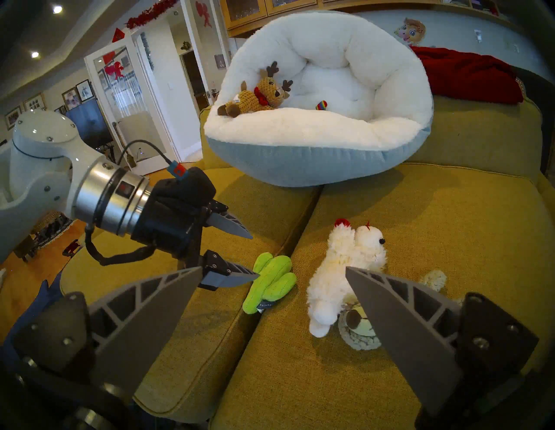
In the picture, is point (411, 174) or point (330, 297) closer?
point (330, 297)

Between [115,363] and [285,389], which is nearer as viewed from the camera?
[115,363]

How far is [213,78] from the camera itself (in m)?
1.716

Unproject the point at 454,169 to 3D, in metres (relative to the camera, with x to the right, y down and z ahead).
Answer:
(0.444, -0.108, 0.457)

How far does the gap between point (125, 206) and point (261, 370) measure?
0.244m

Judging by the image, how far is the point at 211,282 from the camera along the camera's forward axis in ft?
0.802

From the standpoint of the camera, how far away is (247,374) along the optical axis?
0.782ft

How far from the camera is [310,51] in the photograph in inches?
18.09

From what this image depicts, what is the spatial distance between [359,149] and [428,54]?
0.608m

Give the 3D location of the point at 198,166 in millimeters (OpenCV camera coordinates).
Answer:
(-370, -230, 1015)

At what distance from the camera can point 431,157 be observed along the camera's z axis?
0.527 meters

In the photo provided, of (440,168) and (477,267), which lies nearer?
(477,267)

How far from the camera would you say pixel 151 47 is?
2.597 m

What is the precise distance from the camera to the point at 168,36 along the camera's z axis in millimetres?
2780

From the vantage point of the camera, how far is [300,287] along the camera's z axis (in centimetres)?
30.9

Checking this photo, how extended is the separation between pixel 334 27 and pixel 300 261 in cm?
49.4

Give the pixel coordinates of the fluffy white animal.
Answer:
(341, 267)

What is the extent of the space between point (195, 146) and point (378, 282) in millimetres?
4100
